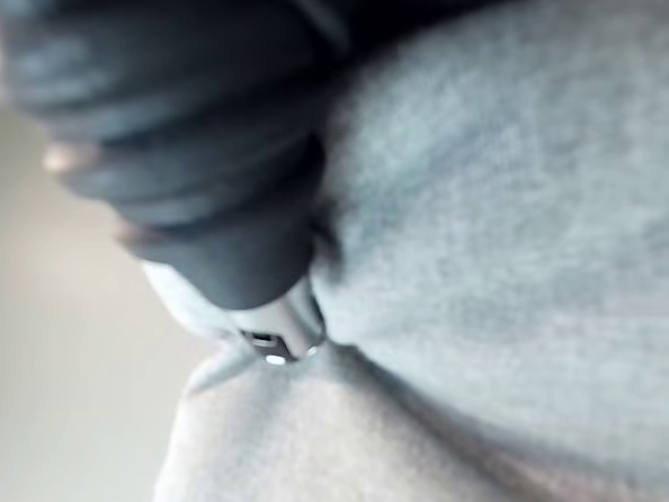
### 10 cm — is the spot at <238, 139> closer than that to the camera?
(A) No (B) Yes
B

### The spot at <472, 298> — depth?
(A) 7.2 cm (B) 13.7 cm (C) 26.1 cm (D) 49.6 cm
A

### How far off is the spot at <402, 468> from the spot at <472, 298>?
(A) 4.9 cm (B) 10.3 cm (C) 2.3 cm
A

